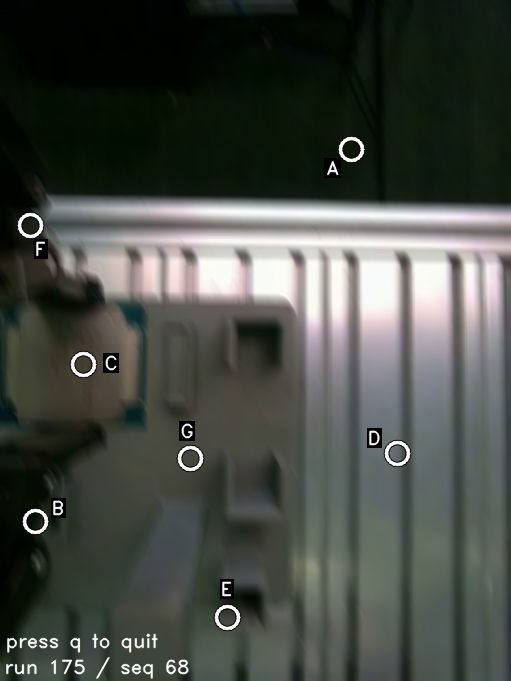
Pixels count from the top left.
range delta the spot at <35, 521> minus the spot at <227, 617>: -150 millimeters
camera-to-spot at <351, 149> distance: 1185 millimeters
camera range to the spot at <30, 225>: 108 millimeters
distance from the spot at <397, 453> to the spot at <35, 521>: 261 millimeters
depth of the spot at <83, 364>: 150 millimeters
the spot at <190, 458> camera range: 296 millimeters
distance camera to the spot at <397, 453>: 310 millimeters
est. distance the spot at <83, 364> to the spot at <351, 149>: 1218 millimeters
